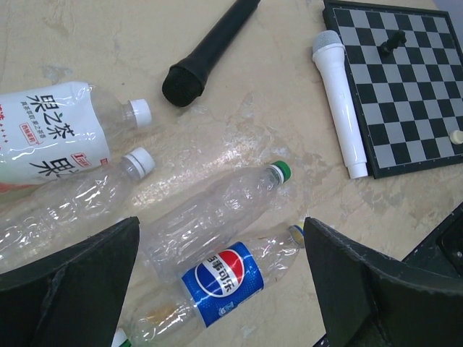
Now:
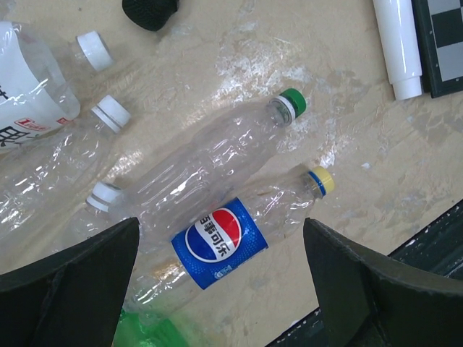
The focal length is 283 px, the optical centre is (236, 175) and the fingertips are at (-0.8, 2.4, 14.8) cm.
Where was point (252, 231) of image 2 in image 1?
[253, 270]
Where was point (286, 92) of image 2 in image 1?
[276, 162]
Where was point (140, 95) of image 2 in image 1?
[160, 153]
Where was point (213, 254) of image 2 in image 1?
[220, 289]
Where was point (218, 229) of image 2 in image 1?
[225, 266]
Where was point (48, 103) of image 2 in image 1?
[103, 144]
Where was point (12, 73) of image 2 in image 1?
[81, 117]
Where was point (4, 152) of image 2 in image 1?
[41, 183]
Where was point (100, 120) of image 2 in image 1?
[133, 165]
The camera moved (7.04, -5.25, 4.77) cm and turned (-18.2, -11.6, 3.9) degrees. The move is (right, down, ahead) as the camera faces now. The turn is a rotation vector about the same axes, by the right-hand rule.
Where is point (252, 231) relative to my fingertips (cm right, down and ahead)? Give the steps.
In image 1: (253, 270)
Lens distortion: small
With the camera's turn undone = (253, 270) rotated by (18.2, 11.6, -3.9) degrees = (313, 175)
Parallax in x = 313 − 252 = 61 px
Pixels from centre = 313 − 236 = 77 px
Depth = (focal length × move right − pixels from centre × move ahead) ÷ parallax = (283 × 7.04 − 77 × 4.77) ÷ 61 = (1992.32 − 367.29) ÷ 61 = 1625.03 ÷ 61 = 26.6 cm
Right of the camera = (x − centre x) × depth ÷ focal length = (252 − 236) × 26.6 ÷ 283 = 1.5 cm
Down from the camera = (y − centre y) × depth ÷ focal length = (231 − 175) × 26.6 ÷ 283 = 5.3 cm
From the fingertips = (right, down, depth) − fingertips = (1.5, 5.3, 26.6) − (-0.8, 2.4, 14.8) = (2.3, 2.9, 11.8) cm
Between the fingers? no
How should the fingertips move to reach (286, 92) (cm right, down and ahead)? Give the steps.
In image 1: (276, 162)
Lens distortion: small
With the camera's turn undone = (276, 162) rotated by (18.2, 11.6, -3.9) degrees = (338, 58)
Parallax in x = 338 − 286 = 52 px
Pixels from centre = 338 − 236 = 102 px
Depth = (focal length × move right − pixels from centre × move ahead) ÷ parallax = (283 × 7.04 − 102 × 4.77) ÷ 52 = (1992.32 − 486.54) ÷ 52 = 1505.78 ÷ 52 = 29.0 cm
Right of the camera ≈ 5.1 cm
Down from the camera ≈ -8.7 cm
From the fingertips = (right, down, depth) − fingertips = (5.1, -8.7, 29.0) − (-0.8, 2.4, 14.8) = (5.9, -11.1, 14.2) cm
Between the fingers? no
